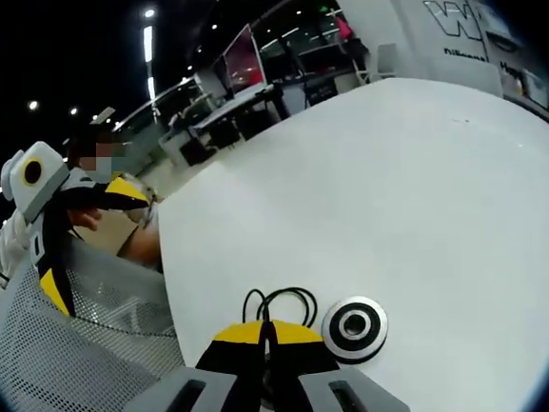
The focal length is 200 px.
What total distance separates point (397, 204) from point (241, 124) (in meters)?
2.949

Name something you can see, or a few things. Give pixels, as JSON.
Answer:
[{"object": "rubber rings", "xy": [280, 302]}]

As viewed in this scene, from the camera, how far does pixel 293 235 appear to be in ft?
0.662

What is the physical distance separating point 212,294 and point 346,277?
0.127 metres

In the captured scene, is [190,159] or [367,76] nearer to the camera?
[367,76]

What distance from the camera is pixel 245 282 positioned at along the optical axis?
0.177 metres

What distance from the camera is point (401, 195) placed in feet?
0.609

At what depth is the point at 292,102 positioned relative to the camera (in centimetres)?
185.1

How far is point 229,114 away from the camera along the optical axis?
1.803 ft

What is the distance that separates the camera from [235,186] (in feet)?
1.126

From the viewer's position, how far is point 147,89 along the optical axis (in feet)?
10.093

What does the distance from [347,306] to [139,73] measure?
4492mm

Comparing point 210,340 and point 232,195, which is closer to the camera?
point 210,340

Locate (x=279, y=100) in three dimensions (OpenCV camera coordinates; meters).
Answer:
(0.020, -0.404, 0.695)

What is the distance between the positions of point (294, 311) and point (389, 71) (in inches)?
94.58

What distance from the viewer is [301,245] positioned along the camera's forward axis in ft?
0.619

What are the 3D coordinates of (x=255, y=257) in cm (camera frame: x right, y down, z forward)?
(-1.9, 5.2, 19.8)

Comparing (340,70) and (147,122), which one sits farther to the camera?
(147,122)
